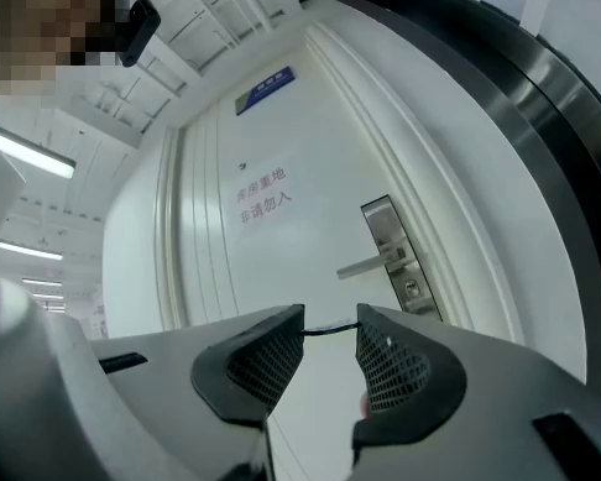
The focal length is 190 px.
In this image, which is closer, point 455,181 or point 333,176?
point 455,181

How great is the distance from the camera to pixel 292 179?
0.507 m

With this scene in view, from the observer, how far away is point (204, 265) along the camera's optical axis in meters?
0.618

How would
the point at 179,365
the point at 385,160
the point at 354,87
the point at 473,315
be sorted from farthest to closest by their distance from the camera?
the point at 354,87, the point at 385,160, the point at 473,315, the point at 179,365

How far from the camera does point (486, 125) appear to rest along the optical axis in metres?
0.263

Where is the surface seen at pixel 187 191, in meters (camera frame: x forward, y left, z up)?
(0.747, 0.500, 0.202)

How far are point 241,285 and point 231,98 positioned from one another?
86.3 cm

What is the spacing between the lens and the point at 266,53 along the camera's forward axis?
0.725m

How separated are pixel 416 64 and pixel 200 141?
0.947m

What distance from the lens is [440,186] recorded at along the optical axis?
0.293m

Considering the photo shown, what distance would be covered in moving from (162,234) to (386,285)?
864 millimetres

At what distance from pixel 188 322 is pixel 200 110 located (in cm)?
104.0

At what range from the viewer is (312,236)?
45.6cm

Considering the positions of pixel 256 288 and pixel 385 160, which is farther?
pixel 256 288

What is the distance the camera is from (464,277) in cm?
26.4

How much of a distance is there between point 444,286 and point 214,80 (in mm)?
1495

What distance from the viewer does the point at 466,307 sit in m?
0.267

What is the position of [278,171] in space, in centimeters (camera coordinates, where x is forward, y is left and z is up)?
(53.4, 6.8, 20.5)

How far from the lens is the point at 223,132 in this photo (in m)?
0.708

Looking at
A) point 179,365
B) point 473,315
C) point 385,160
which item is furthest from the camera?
point 385,160

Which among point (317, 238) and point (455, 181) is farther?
point (317, 238)

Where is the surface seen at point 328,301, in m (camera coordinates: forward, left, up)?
(0.418, -0.061, -0.139)

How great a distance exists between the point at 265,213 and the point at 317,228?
0.552 feet
